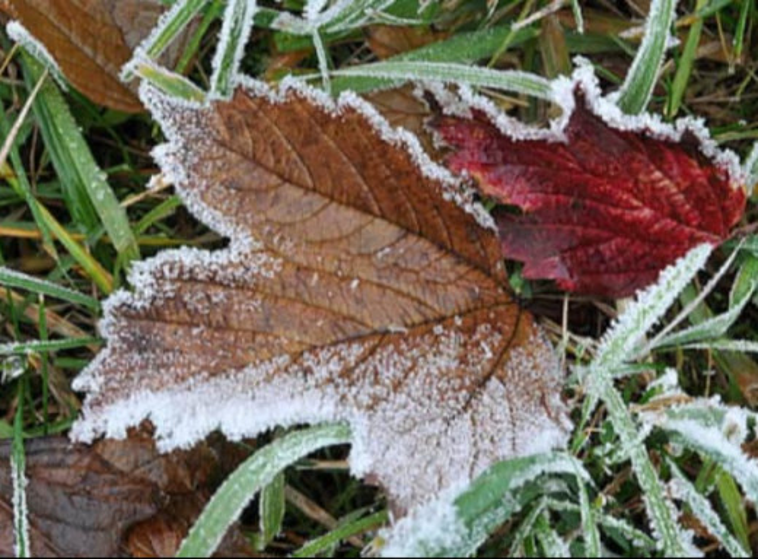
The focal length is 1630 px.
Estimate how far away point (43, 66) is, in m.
0.26
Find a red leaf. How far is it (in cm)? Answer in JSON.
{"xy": [596, 199], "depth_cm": 24.8}
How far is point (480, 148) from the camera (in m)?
0.25
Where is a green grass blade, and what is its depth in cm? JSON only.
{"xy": [452, 76], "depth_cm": 25.2}
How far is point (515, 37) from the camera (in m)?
0.26
